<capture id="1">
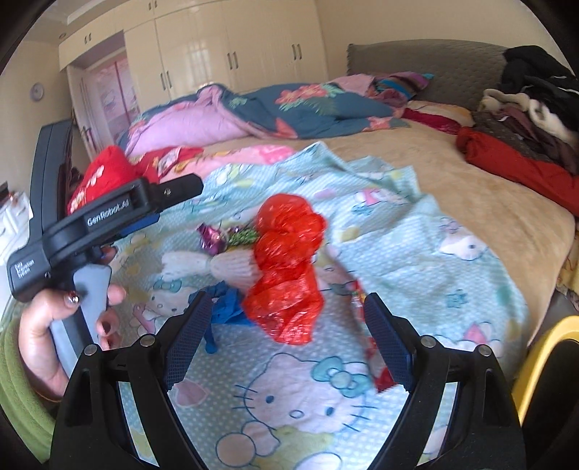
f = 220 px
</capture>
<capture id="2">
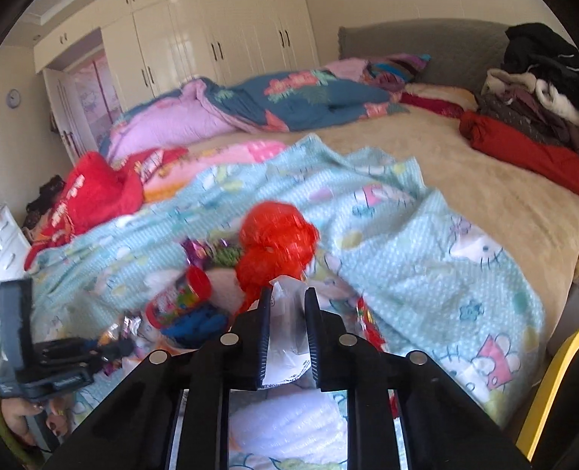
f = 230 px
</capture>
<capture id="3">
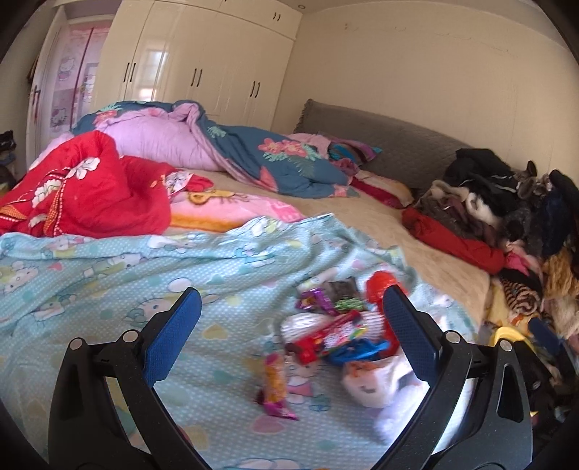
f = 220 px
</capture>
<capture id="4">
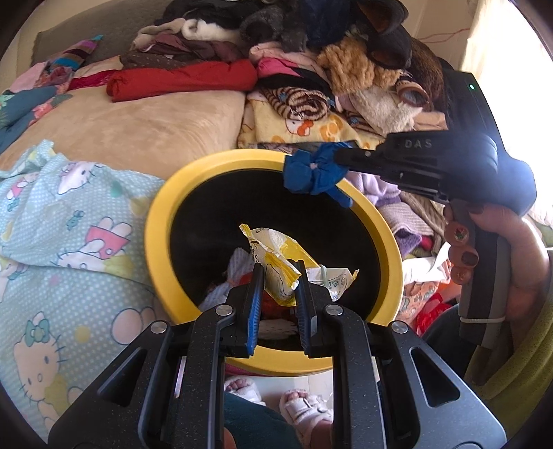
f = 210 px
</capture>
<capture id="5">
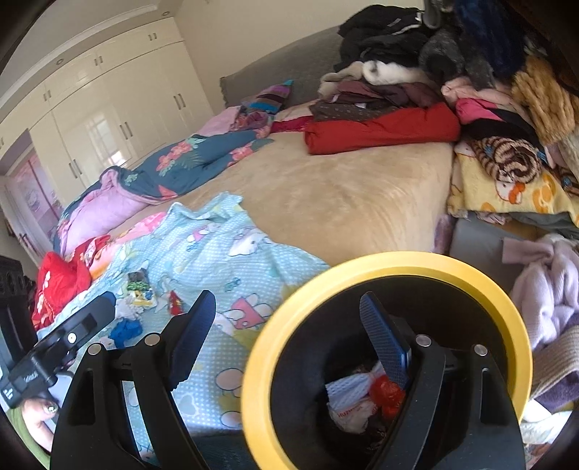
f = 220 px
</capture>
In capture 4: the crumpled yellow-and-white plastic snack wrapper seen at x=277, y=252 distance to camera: 124 mm
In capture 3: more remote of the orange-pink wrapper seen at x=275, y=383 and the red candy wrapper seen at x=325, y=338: The red candy wrapper
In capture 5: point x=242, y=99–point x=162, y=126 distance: 1307 mm
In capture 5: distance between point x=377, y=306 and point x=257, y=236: 287 mm
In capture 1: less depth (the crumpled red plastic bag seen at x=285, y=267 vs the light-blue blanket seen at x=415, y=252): The crumpled red plastic bag
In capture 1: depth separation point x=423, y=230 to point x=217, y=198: 159 mm
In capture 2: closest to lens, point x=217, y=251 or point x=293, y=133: Point x=217, y=251
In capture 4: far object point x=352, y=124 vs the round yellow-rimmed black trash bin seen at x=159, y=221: Point x=352, y=124
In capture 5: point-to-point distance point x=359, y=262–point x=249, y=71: 2032 mm
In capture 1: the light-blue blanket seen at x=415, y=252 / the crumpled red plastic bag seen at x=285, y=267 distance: 155 mm
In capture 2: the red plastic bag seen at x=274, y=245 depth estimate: 186 mm
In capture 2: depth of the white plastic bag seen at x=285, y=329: 109 mm
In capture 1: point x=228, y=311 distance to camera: 186 mm
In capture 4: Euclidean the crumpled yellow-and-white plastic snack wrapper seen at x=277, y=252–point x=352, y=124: 740 mm
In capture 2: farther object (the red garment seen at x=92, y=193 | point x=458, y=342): The red garment seen at x=92, y=193
